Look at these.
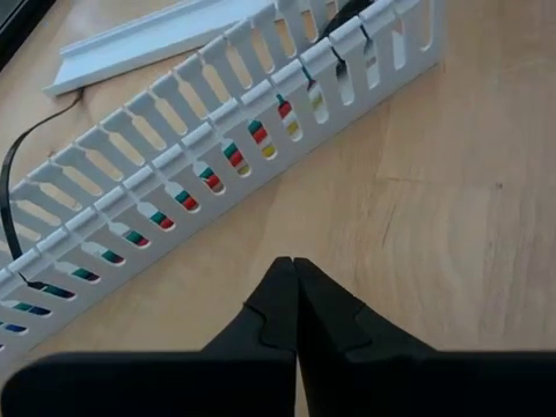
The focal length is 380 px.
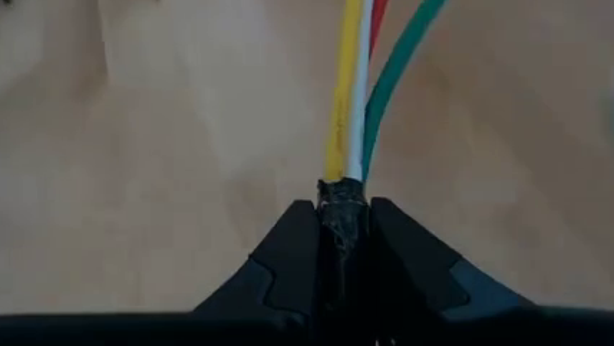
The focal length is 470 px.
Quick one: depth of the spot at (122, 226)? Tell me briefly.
Looks like 18.7 cm.
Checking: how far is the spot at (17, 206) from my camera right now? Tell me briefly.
21.9 cm or so.
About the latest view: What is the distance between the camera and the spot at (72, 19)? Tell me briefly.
It's roughly 27.2 cm from the lens.
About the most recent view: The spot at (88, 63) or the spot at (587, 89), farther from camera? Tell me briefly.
The more distant is the spot at (88, 63).
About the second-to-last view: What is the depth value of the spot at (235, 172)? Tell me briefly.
Looks like 16.4 cm.
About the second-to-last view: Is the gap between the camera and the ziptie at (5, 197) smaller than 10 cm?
no
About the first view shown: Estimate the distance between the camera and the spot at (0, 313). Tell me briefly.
I'd say 15.1 cm.
